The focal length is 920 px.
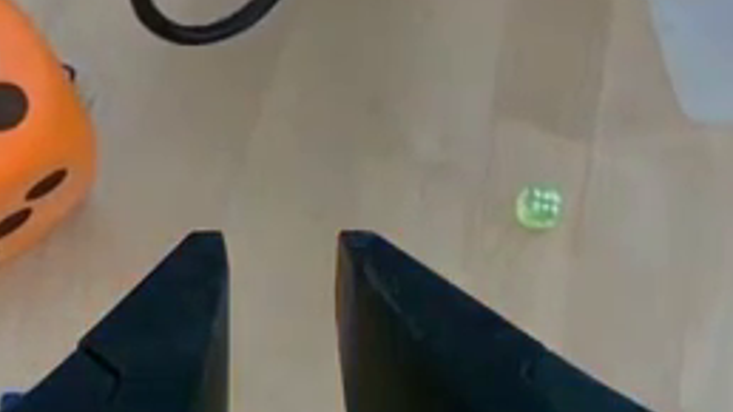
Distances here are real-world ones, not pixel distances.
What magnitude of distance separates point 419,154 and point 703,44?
0.160 meters

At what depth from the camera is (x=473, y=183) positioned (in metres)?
0.410

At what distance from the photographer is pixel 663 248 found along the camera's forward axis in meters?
0.427

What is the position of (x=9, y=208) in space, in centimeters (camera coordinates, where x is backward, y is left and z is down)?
(-30.3, 12.3, 0.2)

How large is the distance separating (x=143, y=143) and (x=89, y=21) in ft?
0.203

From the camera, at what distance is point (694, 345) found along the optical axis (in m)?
0.417

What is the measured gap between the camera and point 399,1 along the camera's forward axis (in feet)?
1.406

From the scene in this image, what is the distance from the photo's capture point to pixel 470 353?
7.9cm

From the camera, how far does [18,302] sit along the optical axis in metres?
0.336

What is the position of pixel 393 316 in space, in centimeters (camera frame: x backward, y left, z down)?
(-8.5, -0.2, 1.0)

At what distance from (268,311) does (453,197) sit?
9.5 centimetres

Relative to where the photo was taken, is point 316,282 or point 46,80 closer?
point 46,80

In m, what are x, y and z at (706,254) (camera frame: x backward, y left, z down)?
(-0.433, -0.142, 0.019)

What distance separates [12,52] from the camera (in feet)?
0.963

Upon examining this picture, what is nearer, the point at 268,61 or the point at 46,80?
the point at 46,80

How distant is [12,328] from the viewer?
333 millimetres

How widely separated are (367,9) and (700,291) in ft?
0.606

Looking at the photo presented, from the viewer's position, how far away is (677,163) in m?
0.444

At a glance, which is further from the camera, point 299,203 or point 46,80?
point 299,203

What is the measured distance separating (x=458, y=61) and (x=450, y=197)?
66mm

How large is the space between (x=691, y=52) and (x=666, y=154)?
58 millimetres
